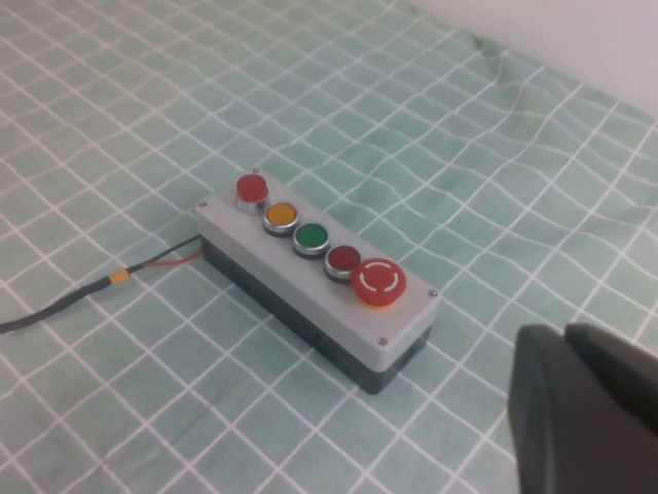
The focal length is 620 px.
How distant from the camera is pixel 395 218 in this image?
0.599 m

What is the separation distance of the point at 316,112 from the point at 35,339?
367 millimetres

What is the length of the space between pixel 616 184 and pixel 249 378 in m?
0.444

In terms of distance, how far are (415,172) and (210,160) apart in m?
0.211

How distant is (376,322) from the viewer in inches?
17.62

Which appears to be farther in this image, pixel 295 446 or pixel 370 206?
pixel 370 206

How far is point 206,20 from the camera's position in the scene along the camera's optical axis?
0.798 meters

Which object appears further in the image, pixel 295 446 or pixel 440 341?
pixel 440 341

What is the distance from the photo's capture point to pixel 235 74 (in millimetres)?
726

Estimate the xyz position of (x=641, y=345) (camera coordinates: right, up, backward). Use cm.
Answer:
(27.0, -7.7, -53.0)

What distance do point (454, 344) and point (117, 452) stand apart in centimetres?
27.5

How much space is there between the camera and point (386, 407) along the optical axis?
479 mm

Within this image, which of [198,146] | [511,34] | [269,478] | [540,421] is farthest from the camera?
[511,34]

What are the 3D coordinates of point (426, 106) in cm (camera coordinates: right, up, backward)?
(11.9, 16.7, -70.5)

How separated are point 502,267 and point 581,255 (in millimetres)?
80

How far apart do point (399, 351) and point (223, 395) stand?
0.137 meters

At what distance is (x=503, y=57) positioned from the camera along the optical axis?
0.767 m

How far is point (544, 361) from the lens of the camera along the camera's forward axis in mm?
90

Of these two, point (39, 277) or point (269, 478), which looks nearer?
point (269, 478)

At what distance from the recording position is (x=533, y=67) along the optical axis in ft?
2.496

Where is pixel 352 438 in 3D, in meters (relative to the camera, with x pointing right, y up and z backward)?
(0.023, -0.136, -0.458)

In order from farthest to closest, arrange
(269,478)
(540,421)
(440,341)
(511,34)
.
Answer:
(511,34)
(440,341)
(269,478)
(540,421)

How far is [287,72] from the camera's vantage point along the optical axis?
734 mm
